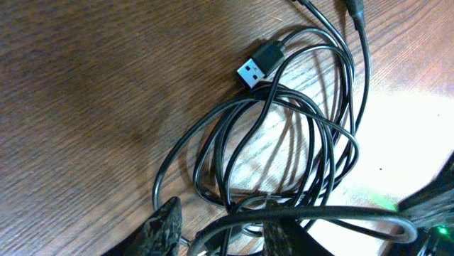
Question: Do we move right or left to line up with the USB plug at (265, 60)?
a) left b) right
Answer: b

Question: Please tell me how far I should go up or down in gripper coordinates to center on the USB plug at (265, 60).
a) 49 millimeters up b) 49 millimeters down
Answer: a

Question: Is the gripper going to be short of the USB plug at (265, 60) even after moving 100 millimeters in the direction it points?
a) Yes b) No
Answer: b

